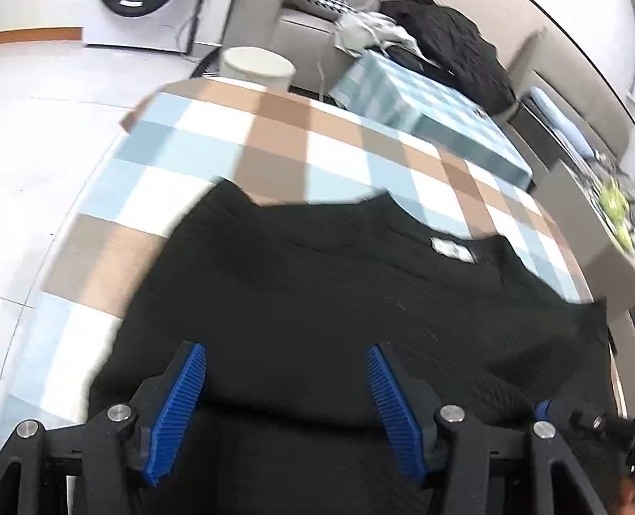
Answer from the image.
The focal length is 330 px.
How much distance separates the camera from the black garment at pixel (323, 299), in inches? I'd say 8.5 in.
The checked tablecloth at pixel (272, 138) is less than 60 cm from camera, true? yes
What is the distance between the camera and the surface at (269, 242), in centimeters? Close to 22.2 cm.
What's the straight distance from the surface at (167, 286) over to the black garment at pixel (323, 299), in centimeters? It comes to 9.7 cm.
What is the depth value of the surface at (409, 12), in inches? The surface at (409, 12) sits about 49.4 in away.
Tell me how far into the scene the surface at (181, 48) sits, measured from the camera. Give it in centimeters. 141.2 cm from the camera.
